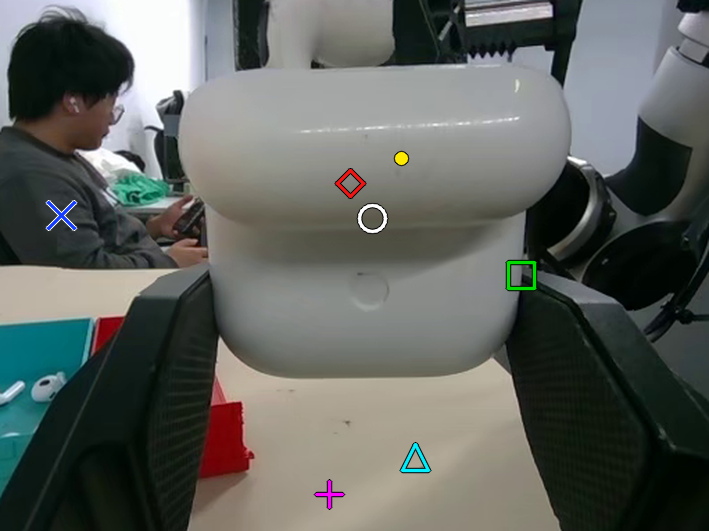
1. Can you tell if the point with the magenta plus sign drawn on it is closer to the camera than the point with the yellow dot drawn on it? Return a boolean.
false
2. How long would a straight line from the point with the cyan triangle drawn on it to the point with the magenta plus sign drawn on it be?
approximately 5.5cm
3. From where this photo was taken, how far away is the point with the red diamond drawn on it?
approximately 7.2cm
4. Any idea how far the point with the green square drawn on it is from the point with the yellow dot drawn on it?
approximately 3.3cm
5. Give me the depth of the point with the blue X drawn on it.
approximately 84.4cm
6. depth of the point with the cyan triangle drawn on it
approximately 28.8cm
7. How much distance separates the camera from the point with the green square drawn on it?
approximately 9.1cm
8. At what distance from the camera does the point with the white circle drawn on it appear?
approximately 7.6cm
